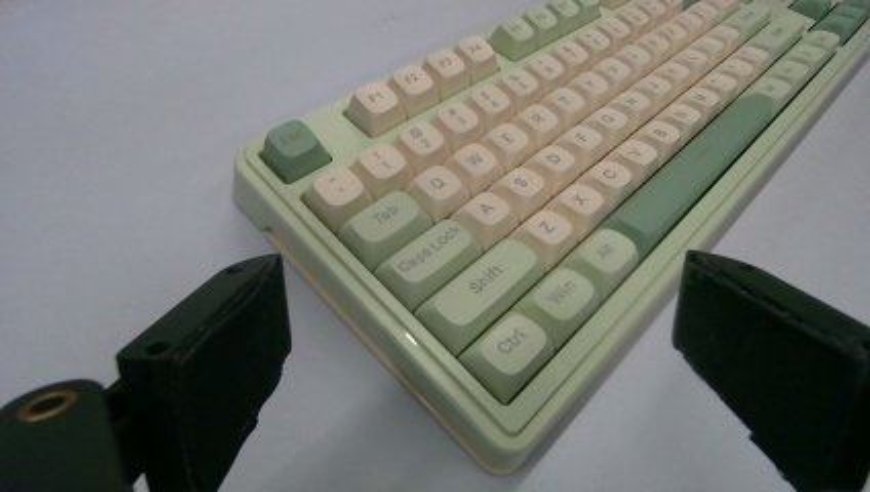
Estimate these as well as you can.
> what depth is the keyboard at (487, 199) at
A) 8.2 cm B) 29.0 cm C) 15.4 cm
C
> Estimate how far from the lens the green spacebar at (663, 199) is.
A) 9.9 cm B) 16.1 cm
B
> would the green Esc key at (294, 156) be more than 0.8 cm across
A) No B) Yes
B
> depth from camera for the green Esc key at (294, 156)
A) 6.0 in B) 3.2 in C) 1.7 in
A
